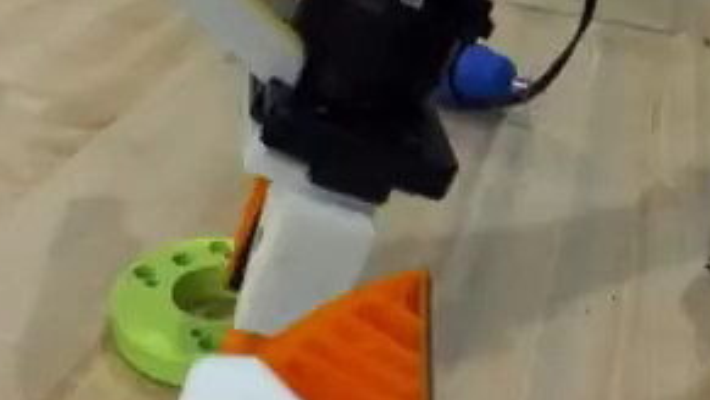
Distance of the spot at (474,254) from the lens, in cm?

47.7 centimetres.

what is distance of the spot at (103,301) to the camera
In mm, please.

422 millimetres.

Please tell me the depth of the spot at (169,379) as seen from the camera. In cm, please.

37.4 centimetres.

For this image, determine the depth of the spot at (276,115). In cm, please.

29.2 centimetres.

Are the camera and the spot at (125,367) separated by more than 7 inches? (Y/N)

Y.

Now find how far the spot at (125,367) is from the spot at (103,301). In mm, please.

46 millimetres.

